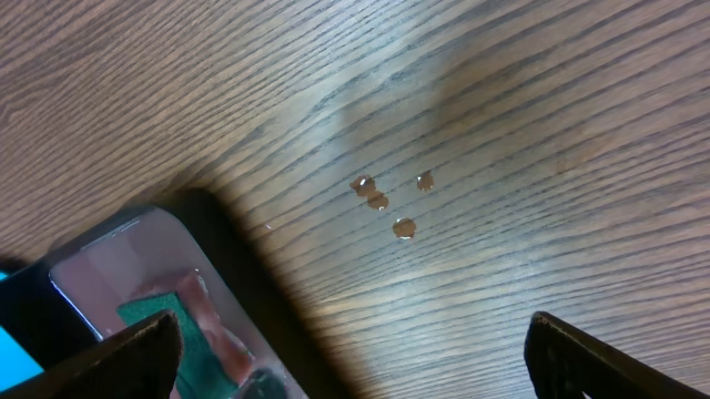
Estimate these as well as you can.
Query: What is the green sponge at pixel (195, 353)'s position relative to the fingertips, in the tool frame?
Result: Left 10.8 centimetres; down 12.9 centimetres; forward 10.8 centimetres.
